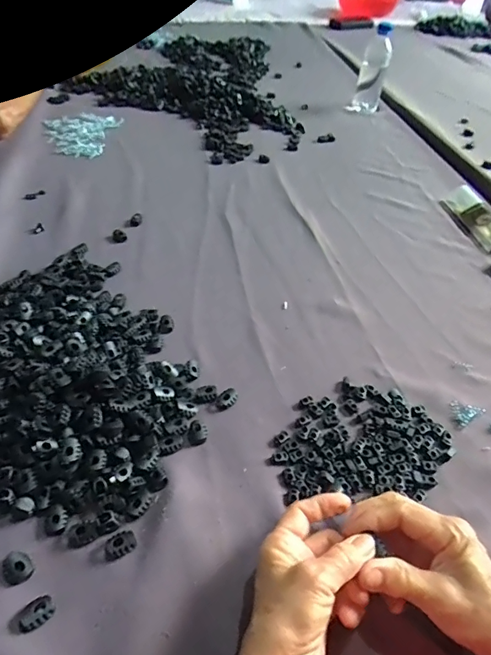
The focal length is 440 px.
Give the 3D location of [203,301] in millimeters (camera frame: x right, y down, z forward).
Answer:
(-53, -33, 547)

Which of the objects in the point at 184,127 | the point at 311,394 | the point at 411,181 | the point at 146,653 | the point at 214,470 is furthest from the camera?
the point at 184,127

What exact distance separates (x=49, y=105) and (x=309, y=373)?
91.5cm

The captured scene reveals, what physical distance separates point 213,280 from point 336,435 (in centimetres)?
26.7

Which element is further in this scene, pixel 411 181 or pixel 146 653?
pixel 411 181

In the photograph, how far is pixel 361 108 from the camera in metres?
1.088

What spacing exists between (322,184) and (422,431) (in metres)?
0.511

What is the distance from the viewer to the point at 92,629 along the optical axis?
298mm

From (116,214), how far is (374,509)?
56.9 centimetres

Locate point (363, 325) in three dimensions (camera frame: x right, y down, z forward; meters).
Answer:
(0.144, -0.003, 0.534)

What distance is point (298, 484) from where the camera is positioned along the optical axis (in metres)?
0.381

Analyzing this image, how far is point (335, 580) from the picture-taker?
271 mm

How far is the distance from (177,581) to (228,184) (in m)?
0.624

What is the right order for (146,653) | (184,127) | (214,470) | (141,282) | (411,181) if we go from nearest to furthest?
1. (146,653)
2. (214,470)
3. (141,282)
4. (411,181)
5. (184,127)

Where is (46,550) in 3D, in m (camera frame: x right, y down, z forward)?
(-0.153, 0.171, 0.335)

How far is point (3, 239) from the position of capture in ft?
2.019

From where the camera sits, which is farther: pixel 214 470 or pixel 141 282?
pixel 141 282

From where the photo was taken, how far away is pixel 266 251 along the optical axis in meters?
0.639

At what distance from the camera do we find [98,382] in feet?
1.281

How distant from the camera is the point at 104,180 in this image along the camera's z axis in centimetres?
76.7

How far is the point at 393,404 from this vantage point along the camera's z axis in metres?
0.446

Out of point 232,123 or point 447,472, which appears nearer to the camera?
point 447,472

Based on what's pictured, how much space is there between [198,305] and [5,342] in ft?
0.705
